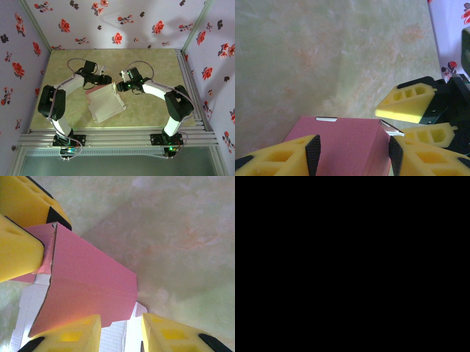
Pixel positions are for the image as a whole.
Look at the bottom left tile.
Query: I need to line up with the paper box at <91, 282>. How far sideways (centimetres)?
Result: For the paper box at <91, 282>: 1.9cm left.
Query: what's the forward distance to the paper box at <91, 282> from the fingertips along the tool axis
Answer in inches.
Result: Still 0.5in.
